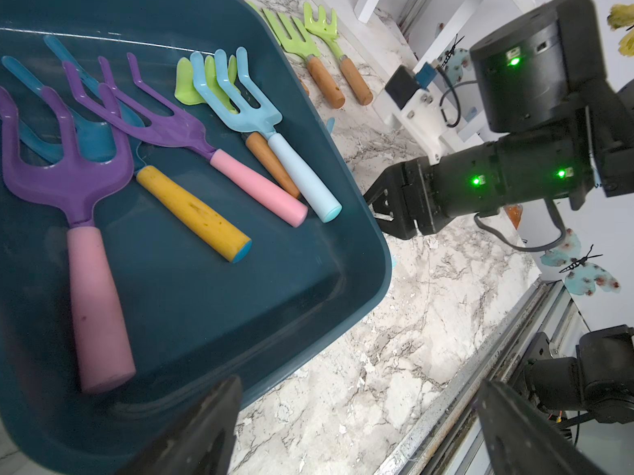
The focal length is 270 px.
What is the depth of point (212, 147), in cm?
28.4
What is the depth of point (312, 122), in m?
0.29
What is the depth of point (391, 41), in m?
0.62
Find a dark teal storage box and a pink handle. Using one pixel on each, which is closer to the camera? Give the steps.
Dark teal storage box: pixel (220, 318), depth ~ 22.7 cm
Pink handle: pixel (106, 364), depth ~ 16.5 cm
Compare the depths: 16.5 < 22.7
Closer: pink handle
